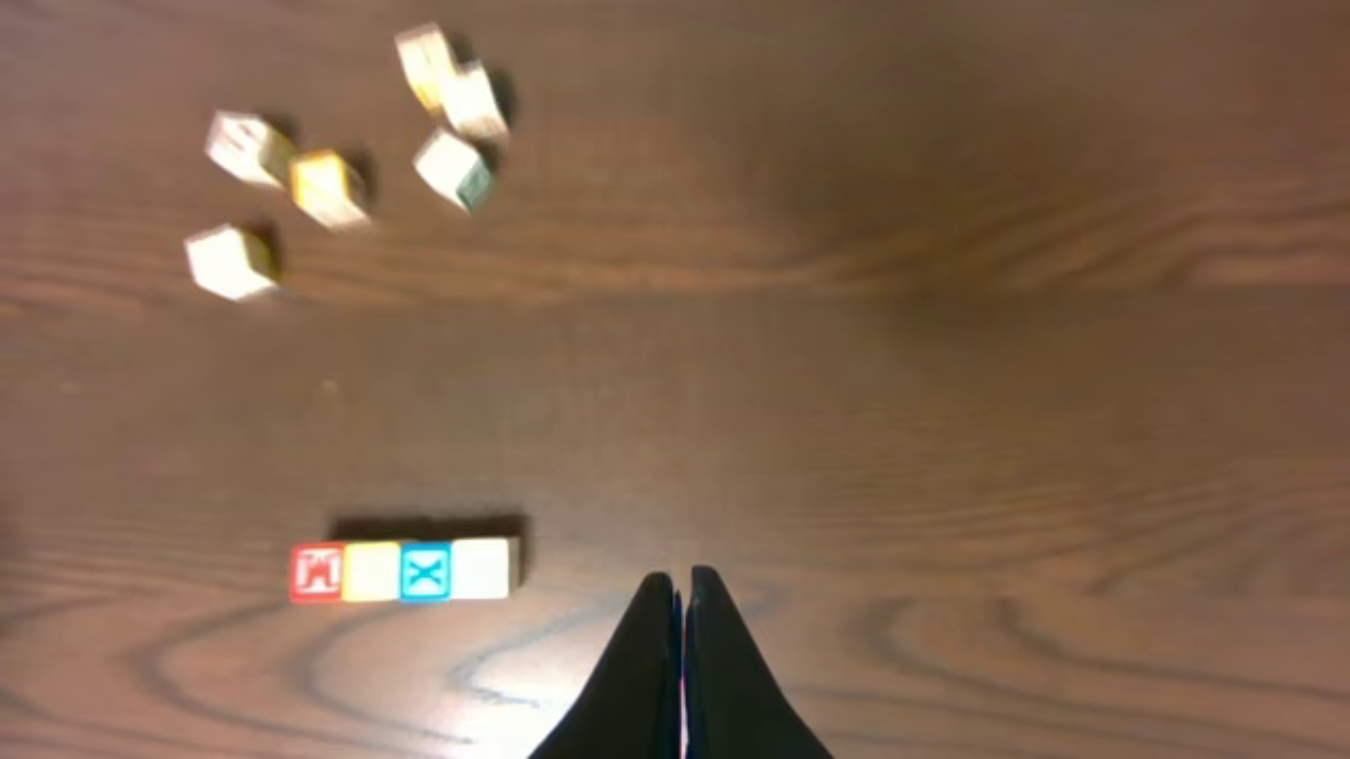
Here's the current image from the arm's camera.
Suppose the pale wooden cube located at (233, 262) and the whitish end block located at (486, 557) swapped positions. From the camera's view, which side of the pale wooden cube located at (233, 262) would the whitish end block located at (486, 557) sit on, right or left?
left
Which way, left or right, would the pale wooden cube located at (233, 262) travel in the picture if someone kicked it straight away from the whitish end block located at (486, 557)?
left
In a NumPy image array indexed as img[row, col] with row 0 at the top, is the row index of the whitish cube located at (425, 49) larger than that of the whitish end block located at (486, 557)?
no
